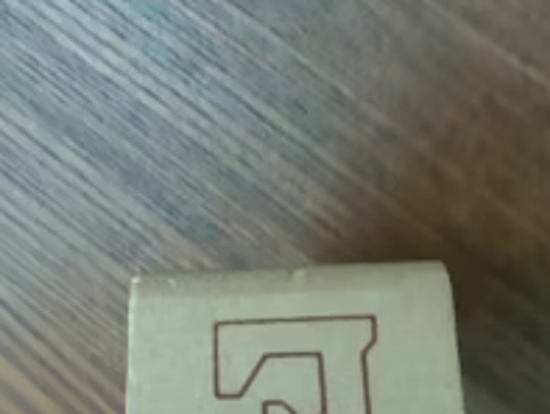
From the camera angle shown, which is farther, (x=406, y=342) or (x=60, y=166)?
(x=60, y=166)

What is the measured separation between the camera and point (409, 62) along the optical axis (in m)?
0.100

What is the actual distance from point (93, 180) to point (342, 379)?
0.057 metres

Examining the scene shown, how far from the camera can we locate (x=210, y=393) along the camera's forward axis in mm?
91

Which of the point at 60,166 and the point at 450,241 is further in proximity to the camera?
the point at 60,166

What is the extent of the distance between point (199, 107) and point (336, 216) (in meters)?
0.023

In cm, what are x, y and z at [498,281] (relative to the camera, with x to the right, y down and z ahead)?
(2.6, 0.9, 10.7)

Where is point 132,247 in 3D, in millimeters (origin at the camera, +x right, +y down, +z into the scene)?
(-21, 6, 134)

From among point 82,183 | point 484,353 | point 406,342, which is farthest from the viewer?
point 82,183

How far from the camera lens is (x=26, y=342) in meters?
0.157

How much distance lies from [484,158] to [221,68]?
34mm

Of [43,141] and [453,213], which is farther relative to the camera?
[43,141]

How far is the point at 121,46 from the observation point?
119 mm

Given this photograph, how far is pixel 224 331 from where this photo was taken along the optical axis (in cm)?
9.3

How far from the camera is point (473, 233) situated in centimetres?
10.6

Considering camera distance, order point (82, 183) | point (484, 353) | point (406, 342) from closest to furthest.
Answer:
point (406, 342)
point (484, 353)
point (82, 183)

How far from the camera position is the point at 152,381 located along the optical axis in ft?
0.302

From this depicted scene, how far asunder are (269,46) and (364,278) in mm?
32

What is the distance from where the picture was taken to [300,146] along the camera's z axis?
0.369ft

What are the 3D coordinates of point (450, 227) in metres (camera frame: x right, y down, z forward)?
(0.021, 0.002, 0.107)

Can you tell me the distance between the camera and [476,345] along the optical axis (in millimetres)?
112

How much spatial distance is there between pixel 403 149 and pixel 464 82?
12 mm
